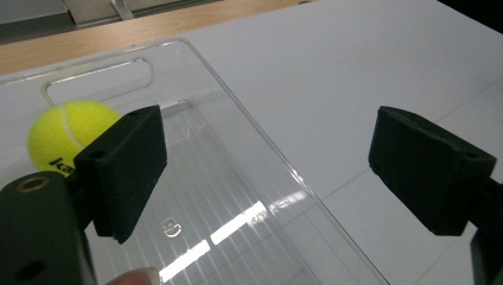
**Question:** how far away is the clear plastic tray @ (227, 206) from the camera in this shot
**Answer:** approximately 218 millimetres

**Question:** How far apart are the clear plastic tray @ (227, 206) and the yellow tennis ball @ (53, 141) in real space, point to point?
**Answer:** approximately 132 millimetres

